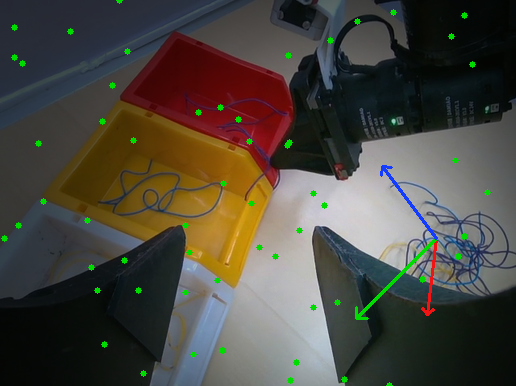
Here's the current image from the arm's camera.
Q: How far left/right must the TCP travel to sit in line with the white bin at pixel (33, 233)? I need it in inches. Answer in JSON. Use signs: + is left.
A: {"left_in": 7.4}
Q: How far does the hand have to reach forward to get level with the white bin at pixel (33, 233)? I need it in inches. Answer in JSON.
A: {"estimate_in": 2.4}
